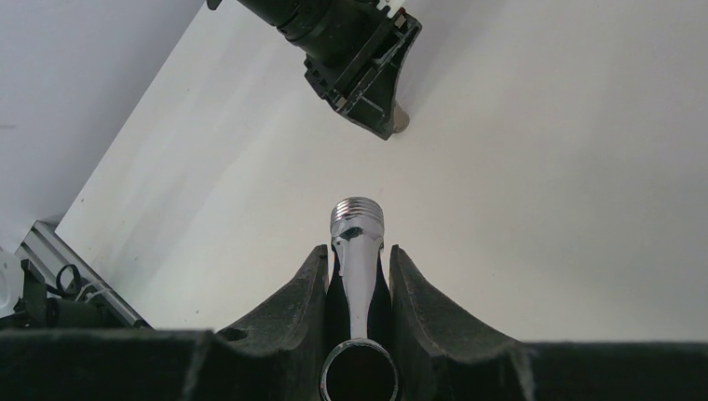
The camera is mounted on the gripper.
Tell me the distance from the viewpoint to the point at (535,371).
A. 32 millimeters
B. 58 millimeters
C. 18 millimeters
A
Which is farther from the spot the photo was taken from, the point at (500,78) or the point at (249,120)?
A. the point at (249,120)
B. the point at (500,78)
A
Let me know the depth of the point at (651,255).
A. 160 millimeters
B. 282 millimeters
B
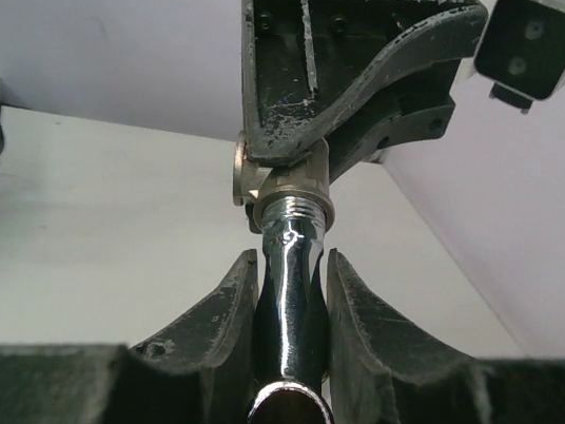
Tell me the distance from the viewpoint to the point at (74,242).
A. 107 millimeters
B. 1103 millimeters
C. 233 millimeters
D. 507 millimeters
D
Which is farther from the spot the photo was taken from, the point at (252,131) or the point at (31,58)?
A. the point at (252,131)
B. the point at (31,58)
B
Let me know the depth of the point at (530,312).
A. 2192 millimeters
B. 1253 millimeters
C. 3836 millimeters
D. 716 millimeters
D
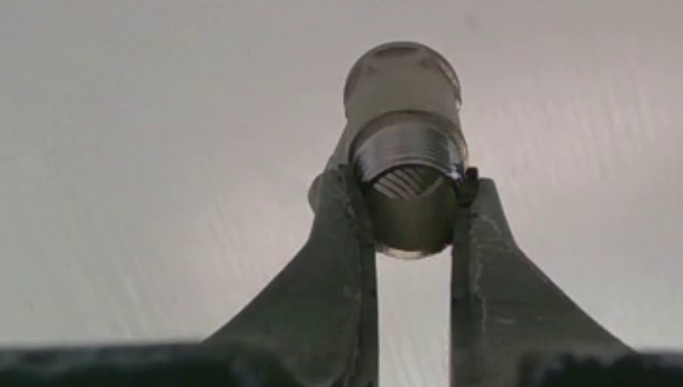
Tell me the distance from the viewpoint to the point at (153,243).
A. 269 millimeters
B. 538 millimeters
A
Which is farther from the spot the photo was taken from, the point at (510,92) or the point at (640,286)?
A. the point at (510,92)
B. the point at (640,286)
B
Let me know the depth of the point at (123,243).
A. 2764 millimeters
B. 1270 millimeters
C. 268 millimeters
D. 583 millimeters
C
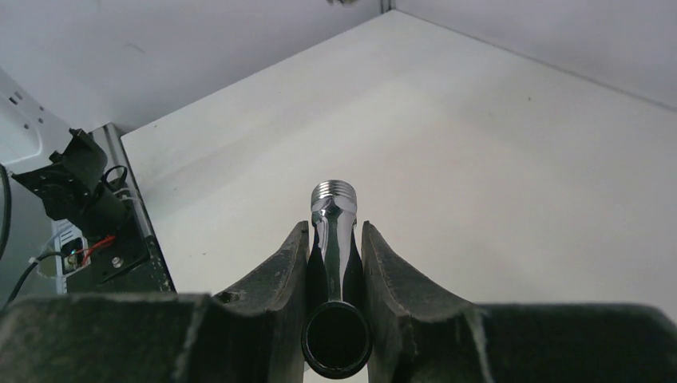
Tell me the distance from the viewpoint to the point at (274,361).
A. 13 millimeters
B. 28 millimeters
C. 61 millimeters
C
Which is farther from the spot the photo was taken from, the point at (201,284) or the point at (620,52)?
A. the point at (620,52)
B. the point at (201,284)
A
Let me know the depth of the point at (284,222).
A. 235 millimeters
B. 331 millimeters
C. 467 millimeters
C
